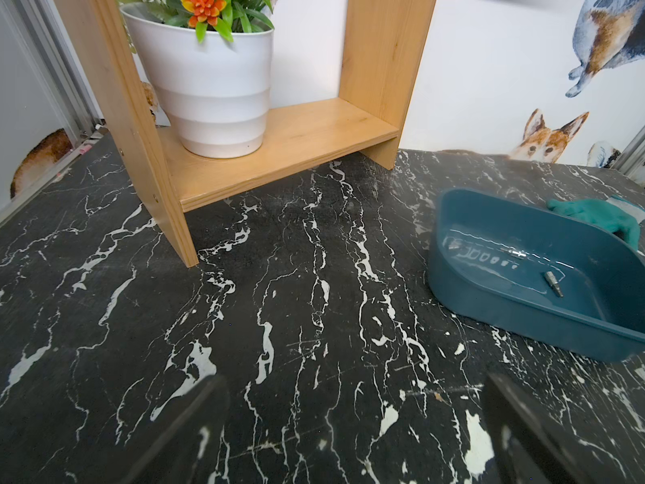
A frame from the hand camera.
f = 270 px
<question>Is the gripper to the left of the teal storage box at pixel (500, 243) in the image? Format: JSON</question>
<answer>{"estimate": true}</answer>
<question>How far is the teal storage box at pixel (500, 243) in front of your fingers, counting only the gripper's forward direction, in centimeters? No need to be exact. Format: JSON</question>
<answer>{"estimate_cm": 28}</answer>
